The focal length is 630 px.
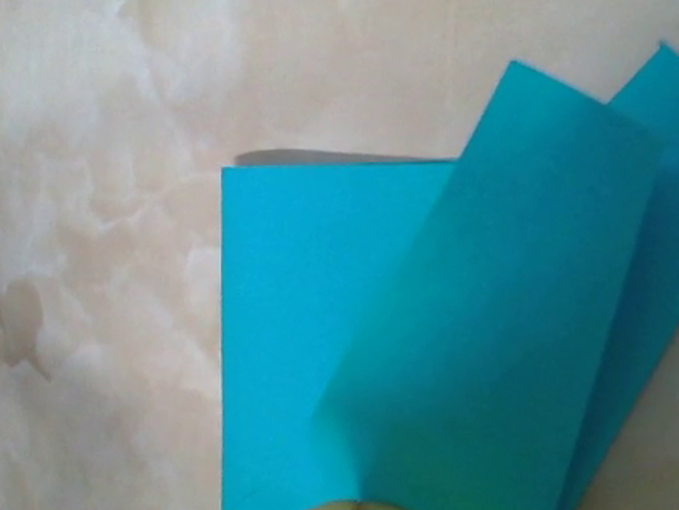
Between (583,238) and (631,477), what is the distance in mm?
27

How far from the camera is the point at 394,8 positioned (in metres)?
0.088

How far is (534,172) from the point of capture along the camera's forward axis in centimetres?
7.0

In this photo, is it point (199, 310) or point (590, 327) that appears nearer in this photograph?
point (590, 327)

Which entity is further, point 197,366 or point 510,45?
point 197,366

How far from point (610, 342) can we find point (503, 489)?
22 millimetres

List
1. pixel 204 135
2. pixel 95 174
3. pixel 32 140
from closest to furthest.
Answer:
pixel 204 135, pixel 95 174, pixel 32 140

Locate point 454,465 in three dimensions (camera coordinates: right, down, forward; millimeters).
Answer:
(14, 27, 77)

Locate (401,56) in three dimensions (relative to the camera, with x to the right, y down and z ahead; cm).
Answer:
(0.8, -2.7, 8.7)

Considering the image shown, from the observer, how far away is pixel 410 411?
81 mm

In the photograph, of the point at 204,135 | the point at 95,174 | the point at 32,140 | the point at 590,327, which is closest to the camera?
the point at 590,327

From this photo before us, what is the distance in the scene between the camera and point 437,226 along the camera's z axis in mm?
77

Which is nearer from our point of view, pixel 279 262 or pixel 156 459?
pixel 279 262

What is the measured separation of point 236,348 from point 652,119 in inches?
2.75

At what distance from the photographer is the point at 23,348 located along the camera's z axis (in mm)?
181

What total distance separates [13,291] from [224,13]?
0.378ft

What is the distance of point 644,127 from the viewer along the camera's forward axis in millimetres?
63

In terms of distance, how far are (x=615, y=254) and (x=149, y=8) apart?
104 mm

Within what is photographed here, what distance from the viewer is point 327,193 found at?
0.294ft

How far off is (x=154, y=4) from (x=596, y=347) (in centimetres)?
10.6

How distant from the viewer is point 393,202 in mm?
83

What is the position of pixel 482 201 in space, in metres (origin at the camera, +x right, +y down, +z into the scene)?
(0.017, -0.006, 0.074)

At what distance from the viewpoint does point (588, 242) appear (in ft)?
0.217
